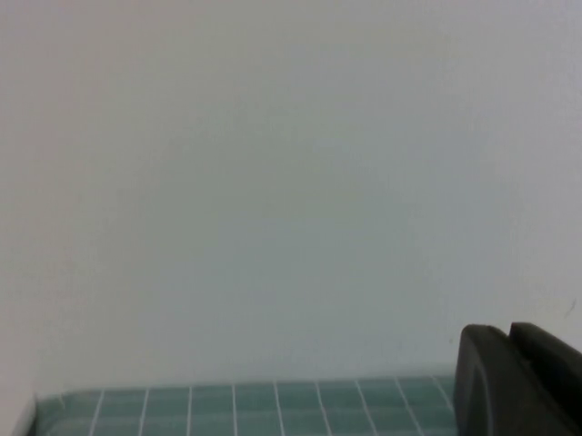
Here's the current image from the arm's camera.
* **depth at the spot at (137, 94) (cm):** 52.2
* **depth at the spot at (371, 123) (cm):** 56.0
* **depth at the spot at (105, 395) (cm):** 64.5
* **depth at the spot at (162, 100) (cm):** 52.7
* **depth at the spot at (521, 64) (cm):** 55.6
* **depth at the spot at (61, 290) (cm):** 59.1
